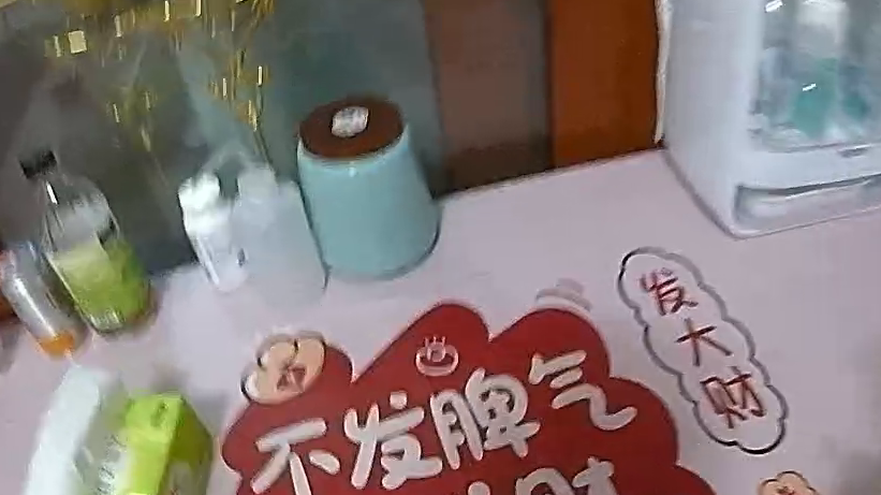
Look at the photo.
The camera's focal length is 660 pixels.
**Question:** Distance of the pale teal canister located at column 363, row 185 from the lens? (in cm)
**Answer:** 51.9cm

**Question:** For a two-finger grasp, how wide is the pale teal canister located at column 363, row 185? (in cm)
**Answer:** 10.0cm

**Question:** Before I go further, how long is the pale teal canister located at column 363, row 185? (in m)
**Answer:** 0.159m

